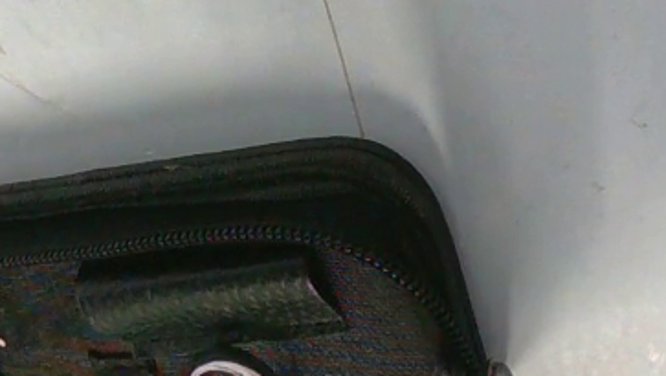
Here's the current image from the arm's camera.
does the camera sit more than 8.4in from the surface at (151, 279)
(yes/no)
no
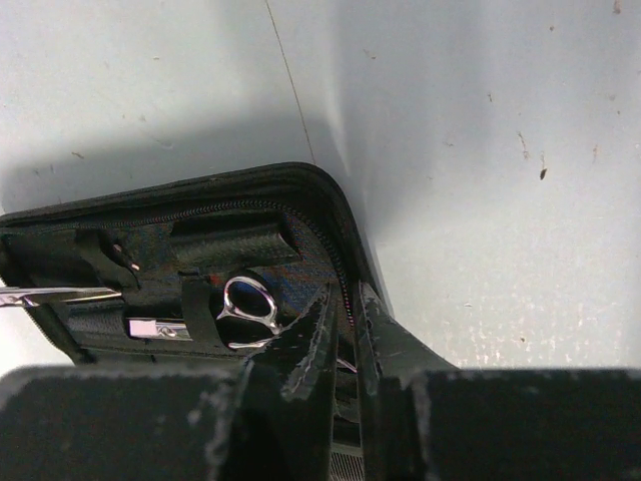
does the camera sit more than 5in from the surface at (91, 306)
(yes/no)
yes
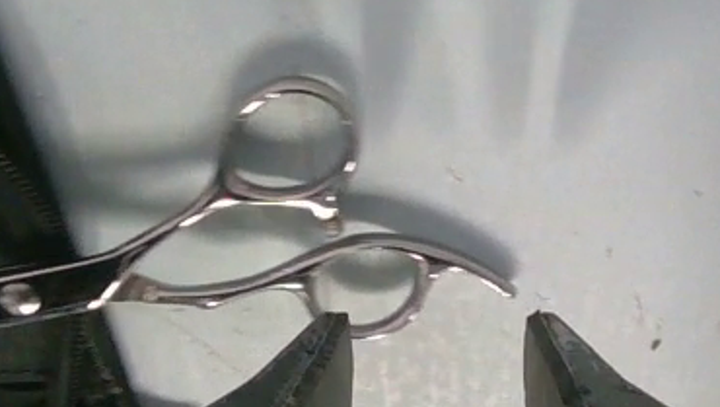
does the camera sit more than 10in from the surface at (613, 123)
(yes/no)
no
